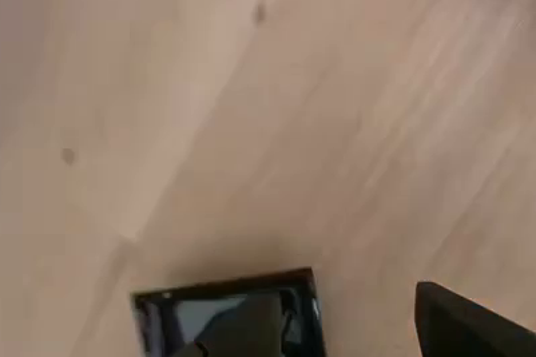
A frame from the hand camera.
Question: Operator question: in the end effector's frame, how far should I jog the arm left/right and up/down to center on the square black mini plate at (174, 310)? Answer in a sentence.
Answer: The sideways and vertical offset from the gripper's axis to the square black mini plate at (174, 310) is 5.3cm left and 2.1cm down.

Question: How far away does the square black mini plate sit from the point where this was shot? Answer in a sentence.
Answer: The depth of the square black mini plate is 14.4cm.

